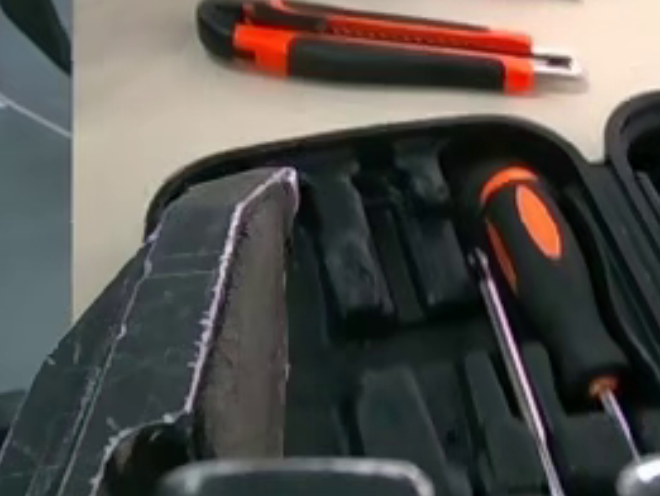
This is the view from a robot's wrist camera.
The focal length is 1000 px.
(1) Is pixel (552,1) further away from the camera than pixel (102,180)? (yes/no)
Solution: Yes
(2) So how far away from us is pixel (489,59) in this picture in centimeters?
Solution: 39.0 cm
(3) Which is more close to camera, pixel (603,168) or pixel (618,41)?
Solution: Pixel (603,168)
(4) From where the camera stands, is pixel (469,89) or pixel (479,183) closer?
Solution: Pixel (479,183)
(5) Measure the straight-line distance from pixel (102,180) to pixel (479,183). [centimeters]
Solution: 13.4 cm
